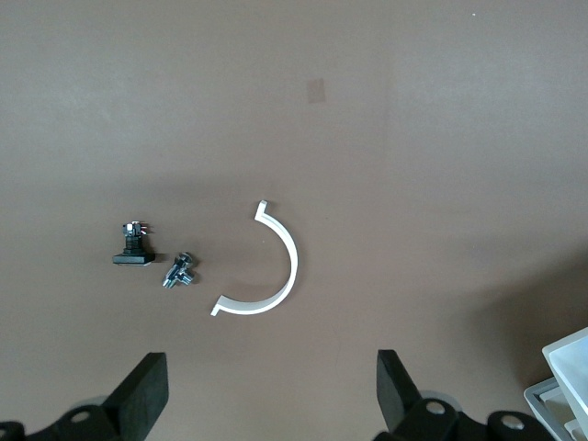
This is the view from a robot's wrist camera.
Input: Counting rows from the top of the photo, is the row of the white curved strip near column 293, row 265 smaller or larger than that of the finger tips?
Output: smaller
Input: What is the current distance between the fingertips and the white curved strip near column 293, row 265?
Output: 36.5 centimetres
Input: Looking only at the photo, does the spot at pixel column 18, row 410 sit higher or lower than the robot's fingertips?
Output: lower
